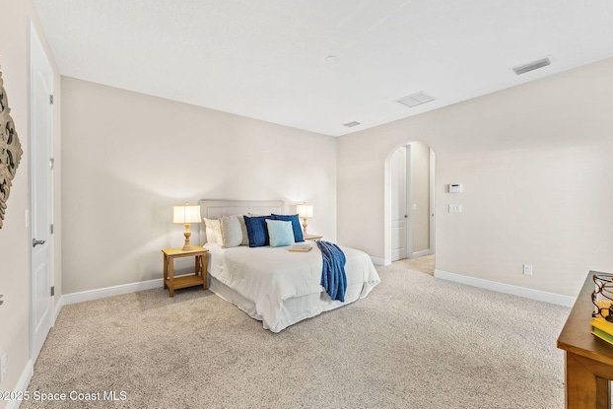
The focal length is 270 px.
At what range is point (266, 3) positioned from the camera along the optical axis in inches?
83.8

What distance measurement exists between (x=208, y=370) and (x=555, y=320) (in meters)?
3.40

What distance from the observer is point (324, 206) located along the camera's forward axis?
6.11 metres

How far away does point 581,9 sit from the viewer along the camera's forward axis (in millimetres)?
2172

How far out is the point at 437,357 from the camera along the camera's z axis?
219cm

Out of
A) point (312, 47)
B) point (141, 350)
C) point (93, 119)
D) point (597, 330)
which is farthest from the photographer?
point (93, 119)

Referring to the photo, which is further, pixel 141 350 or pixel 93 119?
pixel 93 119

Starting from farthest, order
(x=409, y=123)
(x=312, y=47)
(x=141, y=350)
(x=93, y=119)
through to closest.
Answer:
(x=409, y=123)
(x=93, y=119)
(x=312, y=47)
(x=141, y=350)

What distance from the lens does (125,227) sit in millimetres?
3717

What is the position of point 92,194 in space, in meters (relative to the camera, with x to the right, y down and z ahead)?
(-2.69, -0.12, 3.48)

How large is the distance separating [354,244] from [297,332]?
3.55 metres

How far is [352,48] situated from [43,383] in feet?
12.0

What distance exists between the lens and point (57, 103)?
3097 mm

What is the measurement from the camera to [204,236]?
434 cm

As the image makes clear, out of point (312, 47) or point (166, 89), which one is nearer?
point (312, 47)

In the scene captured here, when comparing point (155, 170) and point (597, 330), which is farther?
point (155, 170)

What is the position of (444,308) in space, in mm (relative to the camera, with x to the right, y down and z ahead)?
(1606, 1209, 3171)

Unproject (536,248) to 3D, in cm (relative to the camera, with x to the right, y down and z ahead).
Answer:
(290, 56, 344)

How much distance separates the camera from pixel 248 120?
16.0 ft

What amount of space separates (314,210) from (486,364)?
13.6 feet

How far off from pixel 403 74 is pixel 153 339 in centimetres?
382

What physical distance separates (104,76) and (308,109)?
2.73 meters

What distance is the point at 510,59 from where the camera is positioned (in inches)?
115
